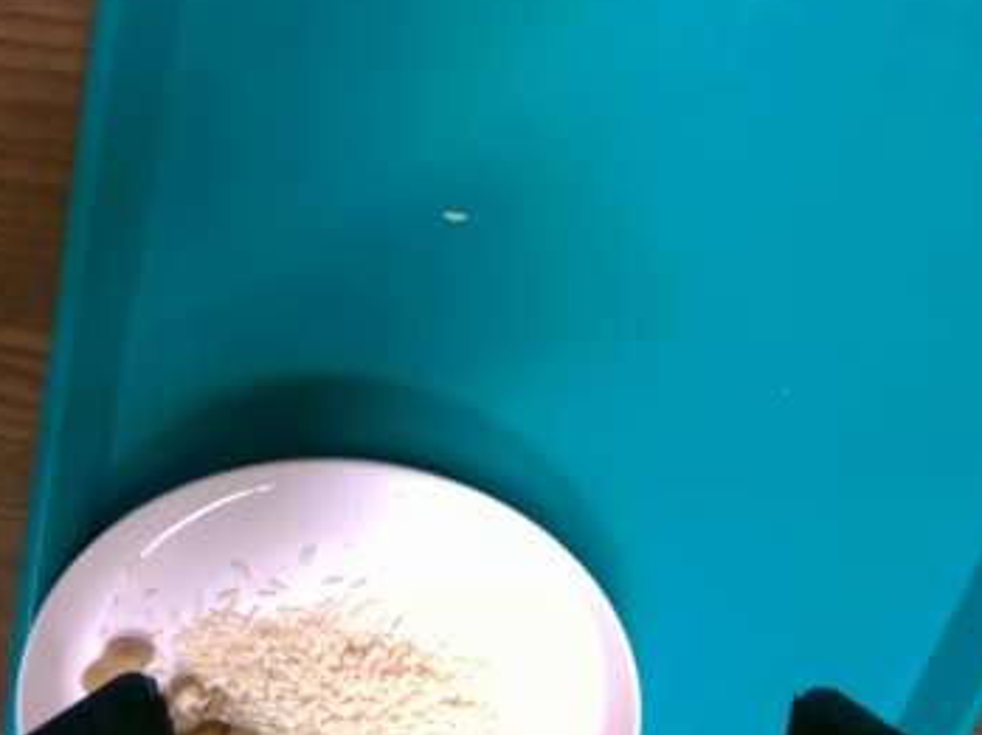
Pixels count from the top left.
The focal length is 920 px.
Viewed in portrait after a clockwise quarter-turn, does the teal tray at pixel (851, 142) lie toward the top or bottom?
Bottom
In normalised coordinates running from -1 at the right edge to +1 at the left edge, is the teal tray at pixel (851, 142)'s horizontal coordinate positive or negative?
Negative
